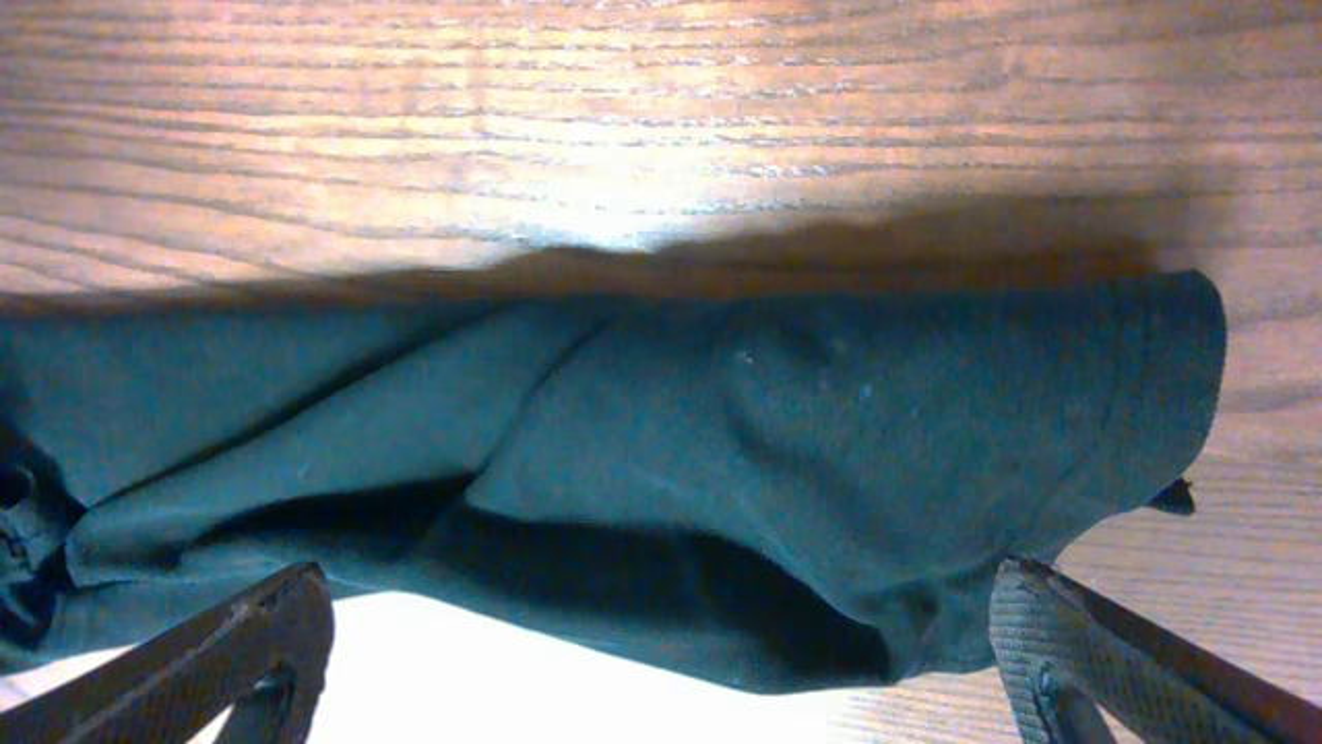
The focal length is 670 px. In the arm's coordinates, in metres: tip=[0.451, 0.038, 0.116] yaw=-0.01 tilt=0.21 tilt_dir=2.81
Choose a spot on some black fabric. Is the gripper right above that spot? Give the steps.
Black fabric: pixel (724, 486)
Going straight down, the gripper lands at: (720, 391)
Offset right in the picture ≈ 0.002 m
Offset up in the picture ≈ -0.028 m
Picture right, in the arm's axes = (cos(yaw), sin(yaw)) = (cos(-0.01), sin(-0.01)) = (1.000, -0.010)
Picture up, in the arm's axes = (-sin(yaw), cos(yaw)) = (0.010, 1.000)
Move = offset right × picture right + offset up × picture up = 0.002 × (1.000, -0.010) + (-0.028) × (0.010, 1.000) = (0.002, -0.028) m
Goal = tip + move = (0.451, 0.038) + (0.002, -0.028) = (0.453, 0.010) m
Distance to move = √(0.002² + (-0.028)²) = 0.028 m
Lined up (within 0.02 m)? 0.028 ≥ 0.02, so no
